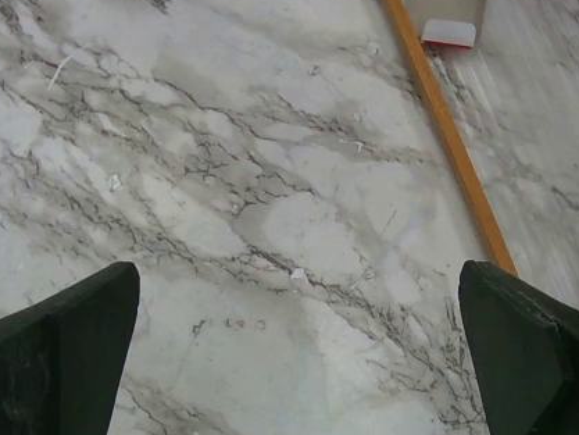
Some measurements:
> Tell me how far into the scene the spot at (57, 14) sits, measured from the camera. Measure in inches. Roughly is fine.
14 in.
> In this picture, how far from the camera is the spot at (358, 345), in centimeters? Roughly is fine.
33 cm.
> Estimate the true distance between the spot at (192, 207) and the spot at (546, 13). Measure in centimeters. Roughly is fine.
29 cm.
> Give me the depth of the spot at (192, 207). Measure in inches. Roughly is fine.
13 in.
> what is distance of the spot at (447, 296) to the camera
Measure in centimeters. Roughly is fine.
34 cm.
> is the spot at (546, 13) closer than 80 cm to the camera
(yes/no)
Yes.
